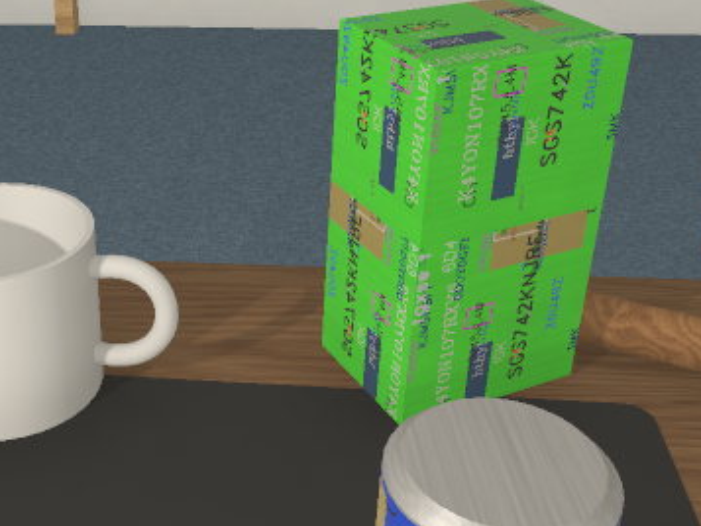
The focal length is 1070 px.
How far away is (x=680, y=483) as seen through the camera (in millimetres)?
448

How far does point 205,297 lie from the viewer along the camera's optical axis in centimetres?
55.0

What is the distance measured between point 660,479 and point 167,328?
0.694ft

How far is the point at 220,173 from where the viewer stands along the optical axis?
216.9 centimetres

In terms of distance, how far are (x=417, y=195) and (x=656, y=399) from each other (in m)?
0.17

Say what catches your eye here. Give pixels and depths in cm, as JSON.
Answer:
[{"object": "box", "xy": [466, 197], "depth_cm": 42.2}, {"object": "mug", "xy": [10, 326], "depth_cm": 41.5}]

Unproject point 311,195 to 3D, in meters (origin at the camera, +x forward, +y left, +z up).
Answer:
(2.105, 0.078, 0.134)

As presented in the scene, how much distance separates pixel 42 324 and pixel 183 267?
0.16 m

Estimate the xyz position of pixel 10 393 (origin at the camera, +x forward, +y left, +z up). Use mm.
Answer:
(429, 139, -54)

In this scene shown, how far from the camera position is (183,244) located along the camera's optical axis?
6.236ft

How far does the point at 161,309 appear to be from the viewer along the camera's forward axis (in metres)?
0.45

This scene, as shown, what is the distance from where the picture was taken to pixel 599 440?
468mm

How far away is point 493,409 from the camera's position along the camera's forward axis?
10.20 inches

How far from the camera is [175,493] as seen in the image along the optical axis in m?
0.42
